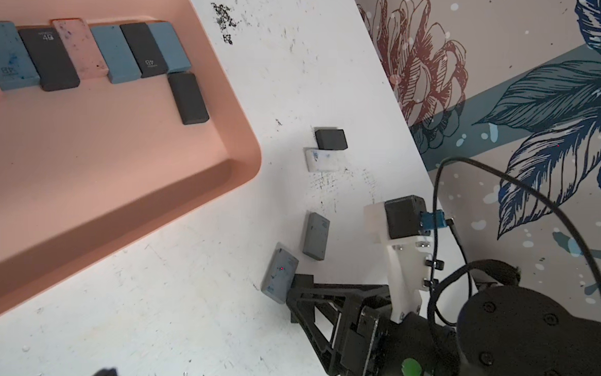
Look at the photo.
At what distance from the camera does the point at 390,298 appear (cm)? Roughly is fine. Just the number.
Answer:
29
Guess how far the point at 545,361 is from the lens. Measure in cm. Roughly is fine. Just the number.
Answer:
17
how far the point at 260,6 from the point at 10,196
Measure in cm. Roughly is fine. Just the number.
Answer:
33
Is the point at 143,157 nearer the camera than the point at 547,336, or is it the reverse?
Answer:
point at 547,336
